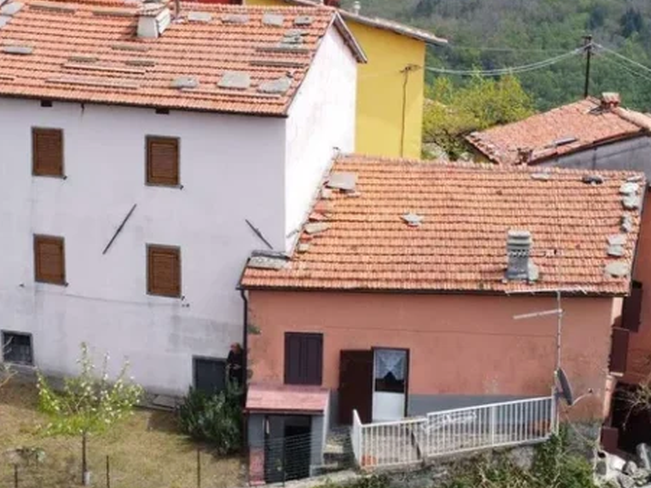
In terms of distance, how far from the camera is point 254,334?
23141mm

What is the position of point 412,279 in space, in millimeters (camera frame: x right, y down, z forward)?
(1456, 595, 22676)

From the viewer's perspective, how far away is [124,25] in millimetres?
25441

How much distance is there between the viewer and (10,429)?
2371 centimetres

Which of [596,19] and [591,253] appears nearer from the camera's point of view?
[591,253]

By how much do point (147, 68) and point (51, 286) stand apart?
447 centimetres

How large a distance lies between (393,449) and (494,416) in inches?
73.0

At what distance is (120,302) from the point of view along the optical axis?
2446cm

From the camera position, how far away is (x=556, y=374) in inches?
897

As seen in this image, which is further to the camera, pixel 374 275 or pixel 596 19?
pixel 596 19

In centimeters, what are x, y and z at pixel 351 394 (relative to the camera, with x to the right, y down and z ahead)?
(45, 262, 2332)

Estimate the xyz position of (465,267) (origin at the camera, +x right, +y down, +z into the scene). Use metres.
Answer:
(2.37, 0.40, 22.89)

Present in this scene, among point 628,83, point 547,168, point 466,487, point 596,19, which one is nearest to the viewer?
point 466,487

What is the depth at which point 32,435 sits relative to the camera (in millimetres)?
23512

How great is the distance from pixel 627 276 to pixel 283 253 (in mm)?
5799

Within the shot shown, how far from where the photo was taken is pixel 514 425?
893 inches

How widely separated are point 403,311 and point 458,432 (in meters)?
2.22

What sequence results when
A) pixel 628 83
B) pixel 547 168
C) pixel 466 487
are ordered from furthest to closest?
pixel 628 83 → pixel 547 168 → pixel 466 487

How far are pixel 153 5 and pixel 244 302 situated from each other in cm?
608

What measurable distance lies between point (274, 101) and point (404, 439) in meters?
6.05

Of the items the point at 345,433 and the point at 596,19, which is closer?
the point at 345,433

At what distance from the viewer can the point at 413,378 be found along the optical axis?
2321cm

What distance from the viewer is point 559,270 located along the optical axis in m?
22.7
